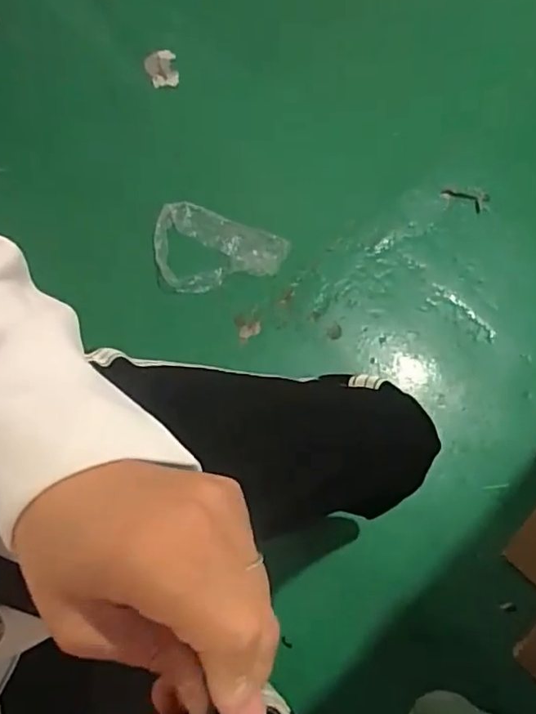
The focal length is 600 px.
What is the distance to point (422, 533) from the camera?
1.01 meters

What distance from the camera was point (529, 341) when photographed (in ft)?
3.80

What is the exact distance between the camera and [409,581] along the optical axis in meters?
0.99

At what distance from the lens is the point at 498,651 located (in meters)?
0.96

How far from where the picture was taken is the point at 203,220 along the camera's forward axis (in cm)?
118.0

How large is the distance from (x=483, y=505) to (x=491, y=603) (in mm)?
164

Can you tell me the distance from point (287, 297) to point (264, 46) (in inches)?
29.59

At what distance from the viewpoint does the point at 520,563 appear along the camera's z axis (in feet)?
3.25

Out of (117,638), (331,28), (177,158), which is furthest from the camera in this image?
(177,158)

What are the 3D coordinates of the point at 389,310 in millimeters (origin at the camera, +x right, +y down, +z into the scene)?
(233, -85, 1134)

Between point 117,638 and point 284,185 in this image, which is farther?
point 284,185

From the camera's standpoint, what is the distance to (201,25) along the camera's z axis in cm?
147.7

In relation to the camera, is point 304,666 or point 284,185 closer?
point 304,666

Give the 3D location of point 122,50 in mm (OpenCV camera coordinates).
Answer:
(-363, -770, 1568)

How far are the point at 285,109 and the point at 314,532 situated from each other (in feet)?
3.83

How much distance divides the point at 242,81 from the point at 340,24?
288 millimetres

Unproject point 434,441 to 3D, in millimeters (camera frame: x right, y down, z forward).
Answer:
(181, 93, 635)

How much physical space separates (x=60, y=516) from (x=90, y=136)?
5.777ft

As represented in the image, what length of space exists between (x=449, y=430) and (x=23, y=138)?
1.44 metres

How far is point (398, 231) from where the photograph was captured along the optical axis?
118.2cm

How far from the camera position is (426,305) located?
1138 mm

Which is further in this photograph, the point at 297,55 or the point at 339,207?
the point at 339,207

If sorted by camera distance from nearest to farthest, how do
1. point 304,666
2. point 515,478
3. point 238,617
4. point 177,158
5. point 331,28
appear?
point 238,617
point 304,666
point 515,478
point 331,28
point 177,158
